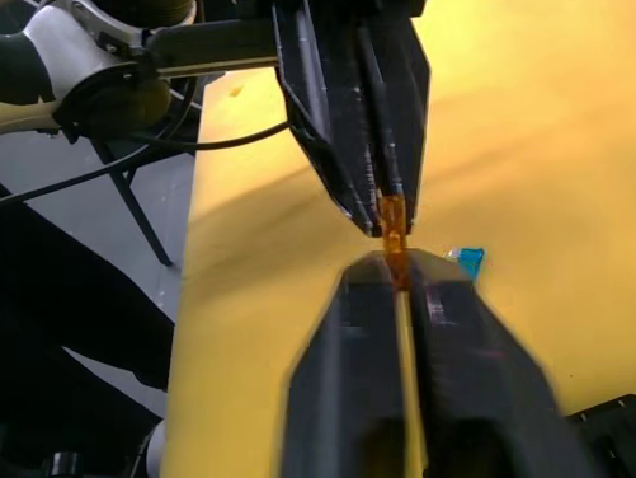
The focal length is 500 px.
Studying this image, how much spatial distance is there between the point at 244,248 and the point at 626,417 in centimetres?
24.4

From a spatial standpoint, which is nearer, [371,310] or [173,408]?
[371,310]

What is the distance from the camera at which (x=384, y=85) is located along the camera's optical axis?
0.112 meters

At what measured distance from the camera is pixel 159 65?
0.155 metres

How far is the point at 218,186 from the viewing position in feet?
1.305

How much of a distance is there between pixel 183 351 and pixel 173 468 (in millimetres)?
68

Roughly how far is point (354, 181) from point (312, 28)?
4.5cm

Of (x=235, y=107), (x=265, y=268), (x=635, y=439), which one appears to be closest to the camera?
(x=635, y=439)

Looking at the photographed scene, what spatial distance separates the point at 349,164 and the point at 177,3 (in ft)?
0.701

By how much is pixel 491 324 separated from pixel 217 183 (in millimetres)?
353

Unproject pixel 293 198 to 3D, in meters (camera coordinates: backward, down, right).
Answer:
(-0.349, -0.028, -0.016)

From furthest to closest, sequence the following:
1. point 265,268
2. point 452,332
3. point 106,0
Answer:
1. point 265,268
2. point 106,0
3. point 452,332

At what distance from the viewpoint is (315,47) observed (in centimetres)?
11.5

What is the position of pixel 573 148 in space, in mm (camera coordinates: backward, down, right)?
(-270, -52, 146)

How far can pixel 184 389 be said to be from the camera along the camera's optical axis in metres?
0.296

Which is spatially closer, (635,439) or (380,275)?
(380,275)

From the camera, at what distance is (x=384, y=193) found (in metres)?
0.099

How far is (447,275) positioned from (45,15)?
28.6 centimetres

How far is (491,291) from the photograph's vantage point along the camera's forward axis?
0.797 ft

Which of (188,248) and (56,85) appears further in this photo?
(188,248)

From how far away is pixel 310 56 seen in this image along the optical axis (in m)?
0.116

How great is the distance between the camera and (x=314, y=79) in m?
0.112

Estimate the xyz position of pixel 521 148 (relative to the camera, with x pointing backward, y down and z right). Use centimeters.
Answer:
(-28.7, -5.4, 12.2)
